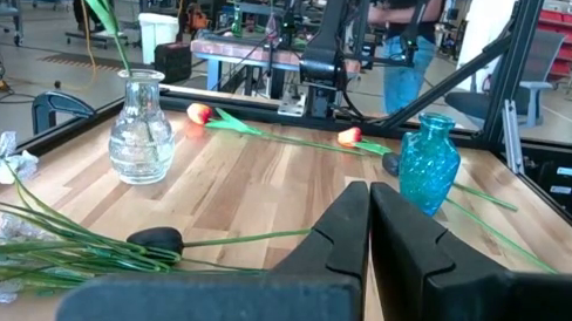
Which half of the picture (left or right) would you mask so that the blue vase disappears?
=> right
To push the blue vase off the farther of the photo's left and right edges, which side of it do I poke, left or right?
=> right
